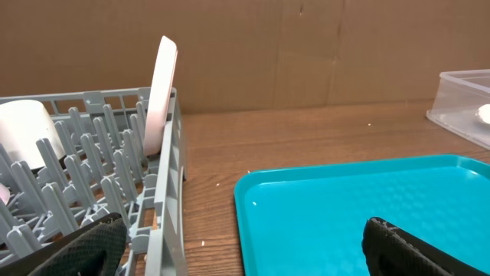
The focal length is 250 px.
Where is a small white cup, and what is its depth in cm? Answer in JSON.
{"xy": [26, 122], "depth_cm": 33.6}
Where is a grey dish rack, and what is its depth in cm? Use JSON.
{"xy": [55, 204], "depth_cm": 23.8}
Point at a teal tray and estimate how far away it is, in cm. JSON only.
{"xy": [307, 206], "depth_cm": 33.7}
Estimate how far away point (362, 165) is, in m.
0.399
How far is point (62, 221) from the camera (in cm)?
24.9
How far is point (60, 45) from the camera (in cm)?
50.3
